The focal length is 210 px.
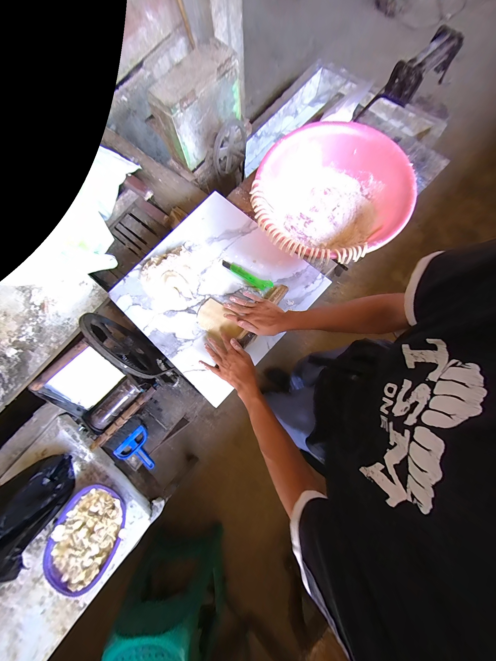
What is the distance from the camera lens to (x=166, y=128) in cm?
80.8

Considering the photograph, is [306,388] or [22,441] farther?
[22,441]

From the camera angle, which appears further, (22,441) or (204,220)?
(22,441)

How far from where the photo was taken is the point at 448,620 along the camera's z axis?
0.480ft

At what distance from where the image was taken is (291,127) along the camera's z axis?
177.5cm

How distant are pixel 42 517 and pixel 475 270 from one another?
3.931 feet

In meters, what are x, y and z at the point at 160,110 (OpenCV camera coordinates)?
(-0.310, -0.782, 0.755)

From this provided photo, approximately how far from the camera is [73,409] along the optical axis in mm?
580

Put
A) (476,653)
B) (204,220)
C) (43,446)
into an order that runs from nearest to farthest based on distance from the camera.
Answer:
(476,653), (204,220), (43,446)

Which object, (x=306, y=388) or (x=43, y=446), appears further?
(x=43, y=446)

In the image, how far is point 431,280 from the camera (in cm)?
29.3

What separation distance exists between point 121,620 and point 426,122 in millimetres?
3143

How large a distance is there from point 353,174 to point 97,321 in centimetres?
90.7

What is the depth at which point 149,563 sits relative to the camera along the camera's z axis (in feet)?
3.663

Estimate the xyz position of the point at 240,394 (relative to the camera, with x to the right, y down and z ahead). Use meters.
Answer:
(-0.016, 0.145, 0.483)

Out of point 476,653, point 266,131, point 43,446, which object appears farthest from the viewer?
point 266,131

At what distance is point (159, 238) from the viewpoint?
1.173 meters

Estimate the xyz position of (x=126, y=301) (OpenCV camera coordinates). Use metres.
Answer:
(-0.380, -0.091, 0.663)

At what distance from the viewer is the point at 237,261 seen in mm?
658

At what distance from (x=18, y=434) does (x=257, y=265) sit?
1.117 meters

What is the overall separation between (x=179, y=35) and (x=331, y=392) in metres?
2.019

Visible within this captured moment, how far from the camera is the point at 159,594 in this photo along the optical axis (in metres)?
1.106

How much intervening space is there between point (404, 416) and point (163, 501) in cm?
95.8
